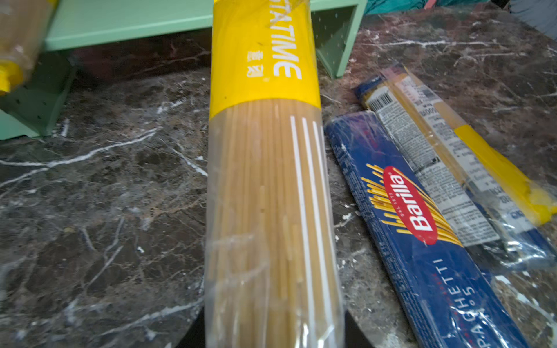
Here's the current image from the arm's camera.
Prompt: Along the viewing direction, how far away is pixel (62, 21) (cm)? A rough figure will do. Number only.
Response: 23

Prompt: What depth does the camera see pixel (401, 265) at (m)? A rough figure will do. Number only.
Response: 0.18

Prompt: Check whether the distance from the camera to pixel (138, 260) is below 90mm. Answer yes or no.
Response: no

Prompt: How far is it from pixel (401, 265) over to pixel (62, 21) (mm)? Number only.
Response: 446

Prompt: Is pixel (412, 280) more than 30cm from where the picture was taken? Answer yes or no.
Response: no

